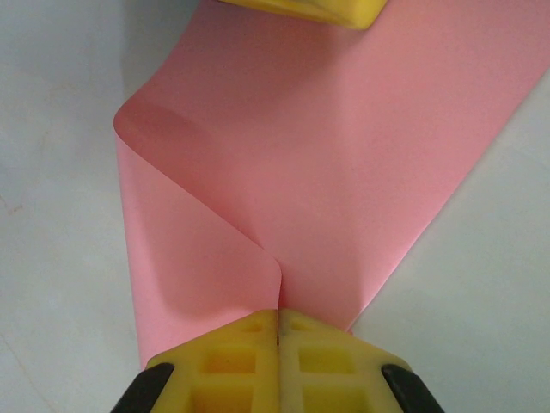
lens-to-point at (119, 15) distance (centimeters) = 12.9
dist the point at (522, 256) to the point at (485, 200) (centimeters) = 1.4
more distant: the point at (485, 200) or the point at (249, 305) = point at (249, 305)
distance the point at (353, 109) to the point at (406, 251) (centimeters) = 4.0
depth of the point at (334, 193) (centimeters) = 9.2
